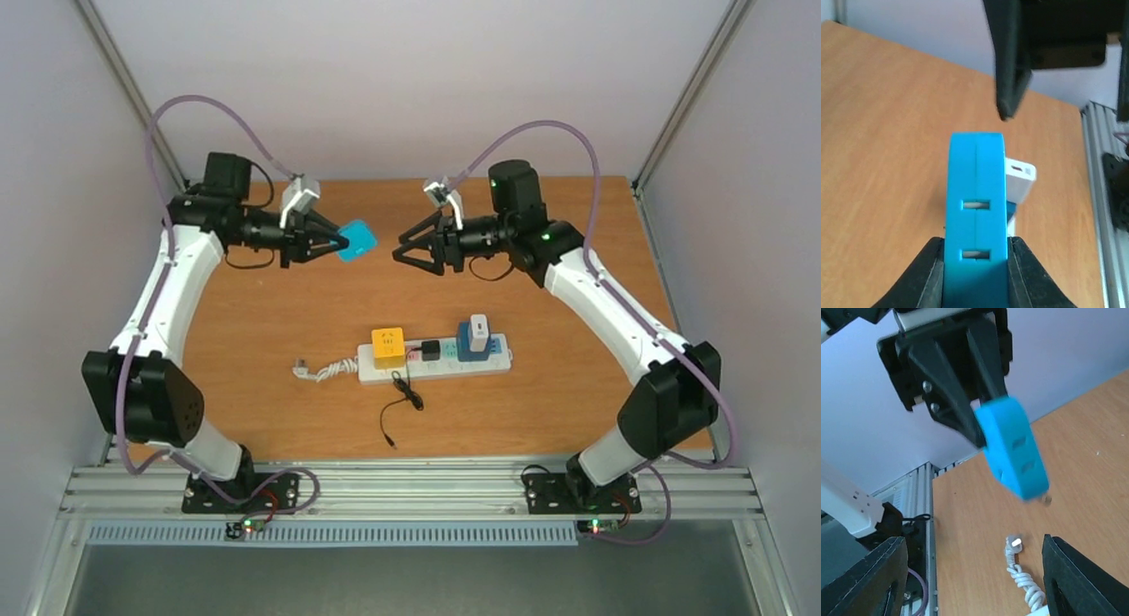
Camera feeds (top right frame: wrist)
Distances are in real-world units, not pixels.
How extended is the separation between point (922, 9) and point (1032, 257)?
790 mm

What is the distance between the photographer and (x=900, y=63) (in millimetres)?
720

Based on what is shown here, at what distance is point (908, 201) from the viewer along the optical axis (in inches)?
18.46

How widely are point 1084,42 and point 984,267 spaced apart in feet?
0.554

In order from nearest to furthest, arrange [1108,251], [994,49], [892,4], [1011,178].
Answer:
[994,49] < [1011,178] < [1108,251] < [892,4]

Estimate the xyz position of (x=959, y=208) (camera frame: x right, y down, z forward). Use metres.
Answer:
(-0.004, 0.014, 0.080)

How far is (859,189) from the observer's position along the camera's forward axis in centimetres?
45.9

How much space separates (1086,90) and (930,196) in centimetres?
56.5

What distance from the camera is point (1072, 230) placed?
51.9cm

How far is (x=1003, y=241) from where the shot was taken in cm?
7.8

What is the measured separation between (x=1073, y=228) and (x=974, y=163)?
1.598ft

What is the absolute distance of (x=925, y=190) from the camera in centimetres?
49.1

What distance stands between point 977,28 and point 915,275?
0.769 meters

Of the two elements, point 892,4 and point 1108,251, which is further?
point 892,4

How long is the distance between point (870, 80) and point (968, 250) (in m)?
0.637

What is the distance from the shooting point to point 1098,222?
559 millimetres

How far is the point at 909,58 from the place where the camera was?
0.744 meters

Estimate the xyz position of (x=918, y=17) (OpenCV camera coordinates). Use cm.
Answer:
(-14.7, -35.2, 76.4)

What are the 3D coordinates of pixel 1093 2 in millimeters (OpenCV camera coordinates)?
(70, -90, 175)

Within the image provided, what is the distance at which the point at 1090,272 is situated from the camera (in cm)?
47.4

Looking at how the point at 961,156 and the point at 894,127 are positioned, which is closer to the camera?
the point at 961,156

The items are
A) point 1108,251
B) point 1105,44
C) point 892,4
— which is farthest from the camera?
point 892,4

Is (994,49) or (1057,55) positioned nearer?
(994,49)
